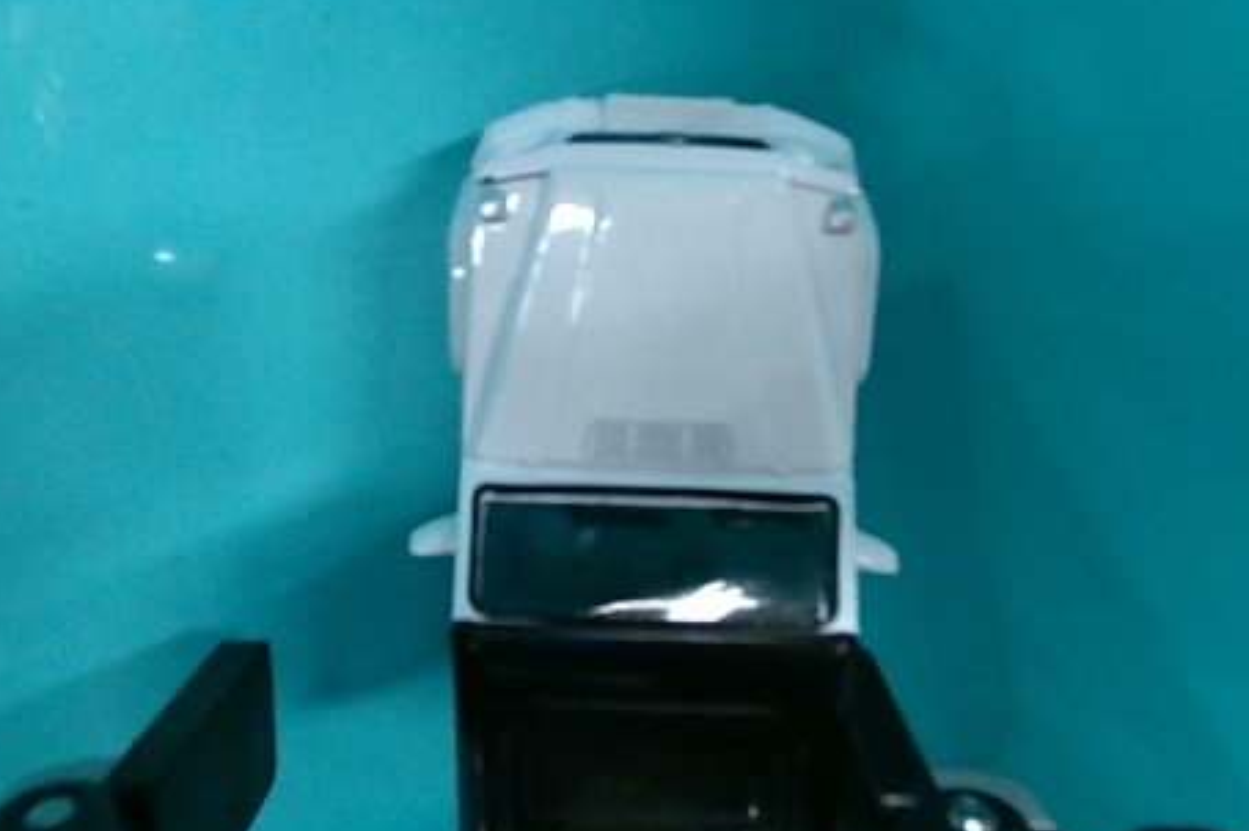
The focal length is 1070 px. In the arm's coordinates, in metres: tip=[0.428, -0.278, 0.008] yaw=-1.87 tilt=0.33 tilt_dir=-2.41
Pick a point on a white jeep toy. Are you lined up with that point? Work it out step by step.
White jeep toy: pixel (658, 348)
Where the gripper would land: (552, 683)
Error right in the image ≈ 0.008 m
Error up in the image ≈ 0.063 m
Image right, in the arm's axes = (cos(yaw), sin(yaw)) = (cos(-1.87), sin(-1.87)) = (-0.295, -0.956)
Image up, in the arm's axes = (-sin(yaw), cos(yaw)) = (0.956, -0.295)
Move = error right × image right + error up × image up = 0.008 × (-0.295, -0.956) + 0.063 × (0.956, -0.295) = (0.058, -0.026) m
Goal = tip + move = (0.428, -0.278) + (0.058, -0.026) = (0.486, -0.304) m
Length of the move = √(0.058² + (-0.026)²) = 0.064 m
Lined up (within 0.02 m)? 0.064 ≥ 0.02, so no
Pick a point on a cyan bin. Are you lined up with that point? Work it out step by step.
Cyan bin: pixel (39, 45)
Where the gripper would land: (552, 683)
Error right in the image ≈ -0.058 m
Error up in the image ≈ 0.097 m
Image right, in the arm's axes = (cos(yaw), sin(yaw)) = (cos(-1.87), sin(-1.87)) = (-0.295, -0.956)
Image up, in the arm's axes = (-sin(yaw), cos(yaw)) = (0.956, -0.295)
Move = error right × image right + error up × image up = -0.058 × (-0.295, -0.956) + 0.097 × (0.956, -0.295) = (0.110, 0.027) m
Goal = tip + move = (0.428, -0.278) + (0.110, 0.027) = (0.538, -0.251) m
Length of the move = √(0.110² + 0.027²) = 0.113 m
Lined up (within 0.02 m)? 0.113 ≥ 0.02, so no
